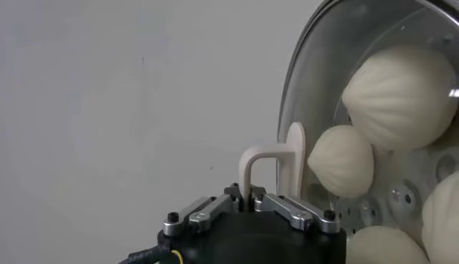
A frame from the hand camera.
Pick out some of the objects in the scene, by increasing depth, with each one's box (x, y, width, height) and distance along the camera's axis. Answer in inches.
- white steamed bun: [342, 46, 115, 105]; 6.1 in
- white steamed bun: [346, 226, 83, 38]; 7.1 in
- metal steamer tray: [278, 0, 181, 245]; 8.4 in
- white steamed bun: [308, 126, 66, 72]; 9.2 in

